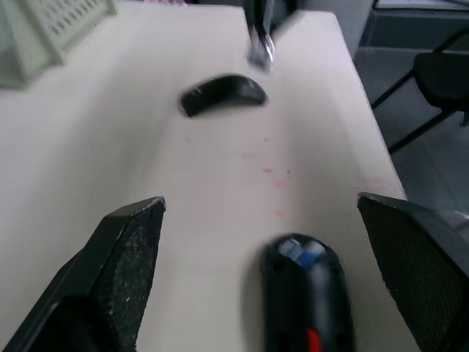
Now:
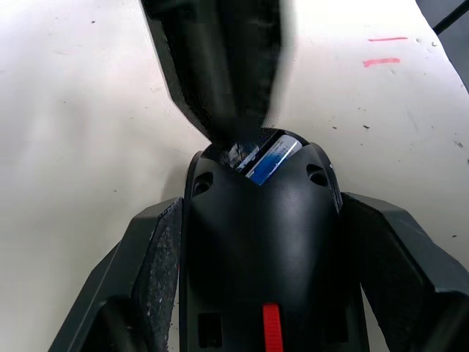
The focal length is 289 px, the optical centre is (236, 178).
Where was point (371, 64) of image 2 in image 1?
hidden
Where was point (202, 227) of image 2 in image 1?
[283, 293]
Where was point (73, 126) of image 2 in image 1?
[187, 215]
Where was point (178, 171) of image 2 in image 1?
[255, 255]
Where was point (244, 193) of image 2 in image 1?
[304, 278]
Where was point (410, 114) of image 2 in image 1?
hidden
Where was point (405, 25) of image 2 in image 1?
[390, 173]
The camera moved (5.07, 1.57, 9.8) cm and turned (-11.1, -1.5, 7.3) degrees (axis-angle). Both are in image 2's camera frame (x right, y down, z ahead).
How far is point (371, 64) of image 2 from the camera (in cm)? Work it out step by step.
Same point in image 1: hidden, so can't triangulate
Depth ≈ 15.9 cm
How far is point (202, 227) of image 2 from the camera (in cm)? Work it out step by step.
Same point in image 1: (283, 293)
Lens distortion: small
Corrected for the turn = (283, 293) rotated by (11.1, 1.5, -7.3) degrees = (298, 226)
Parallax in x = 298 − 202 = 96 px
Pixels from centre = 298 − 236 = 62 px
Depth = (focal length × move right − pixels from centre × move ahead) ÷ parallax = (289 × 5.07 − 62 × 9.8) ÷ 96 = (1465.23 − 607.6) ÷ 96 = 857.63 ÷ 96 = 8.9 cm
